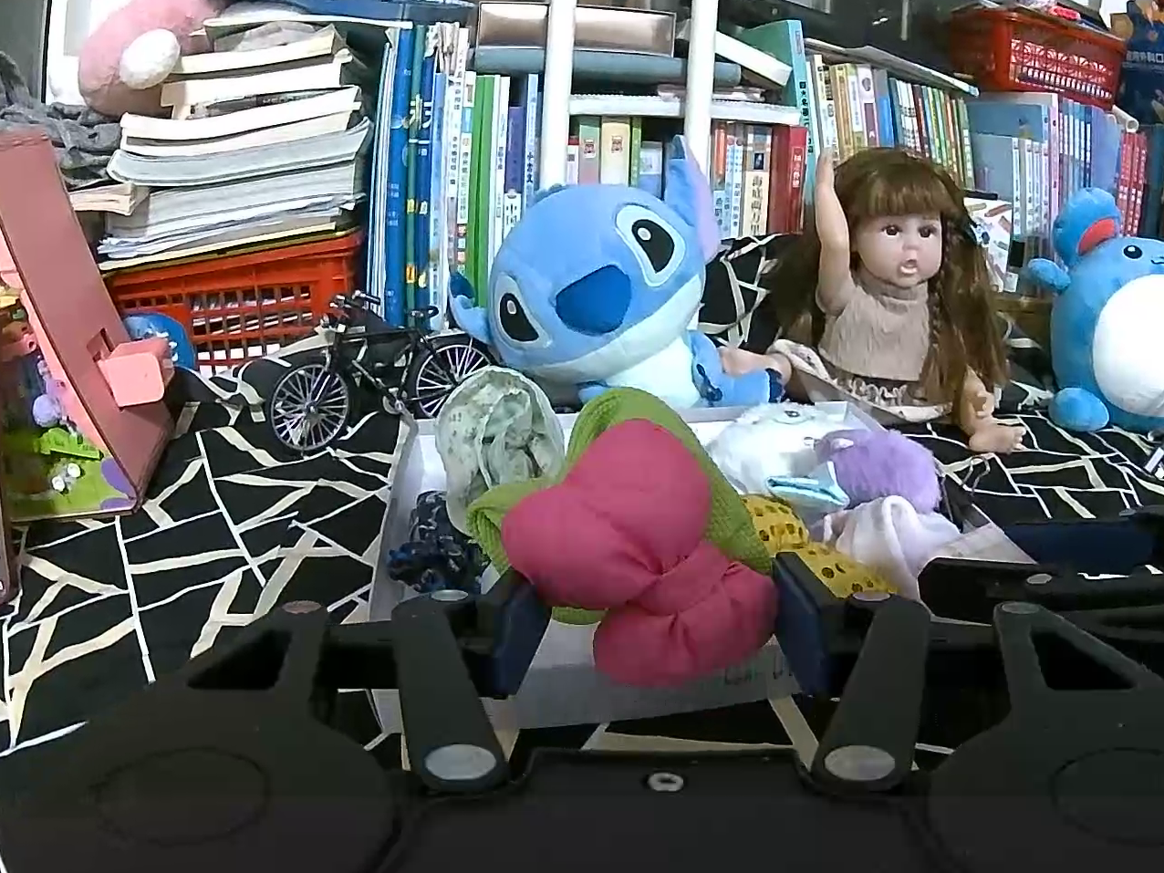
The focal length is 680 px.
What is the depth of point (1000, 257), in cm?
63.6
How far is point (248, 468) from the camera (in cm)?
40.2
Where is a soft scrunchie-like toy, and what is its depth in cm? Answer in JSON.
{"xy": [615, 535], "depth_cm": 12.1}
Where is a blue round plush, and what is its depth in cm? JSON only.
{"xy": [1137, 305], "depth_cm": 50.2}
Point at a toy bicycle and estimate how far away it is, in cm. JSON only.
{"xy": [412, 367], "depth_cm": 46.6}
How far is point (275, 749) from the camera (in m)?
0.05
